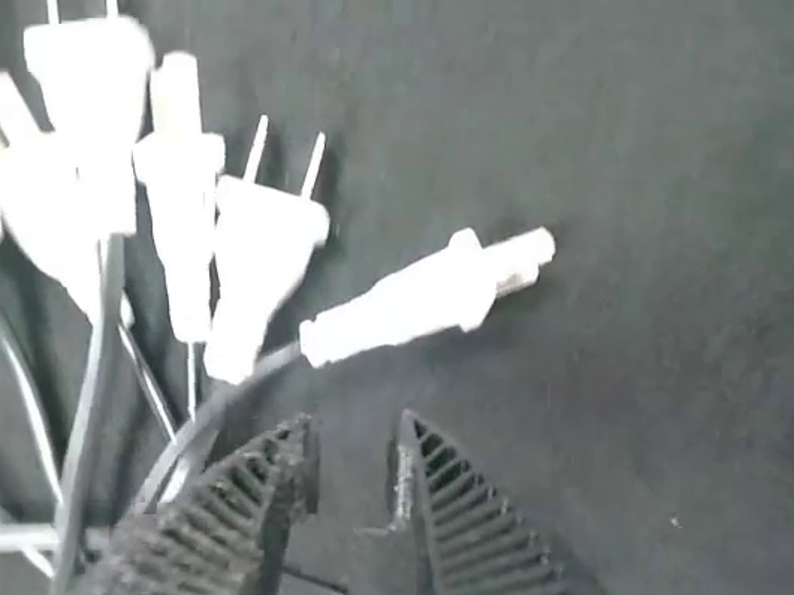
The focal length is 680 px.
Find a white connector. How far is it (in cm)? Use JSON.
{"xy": [450, 287], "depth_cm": 13.9}
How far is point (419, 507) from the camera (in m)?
0.104
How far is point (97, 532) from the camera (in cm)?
16.9
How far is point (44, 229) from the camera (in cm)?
14.9
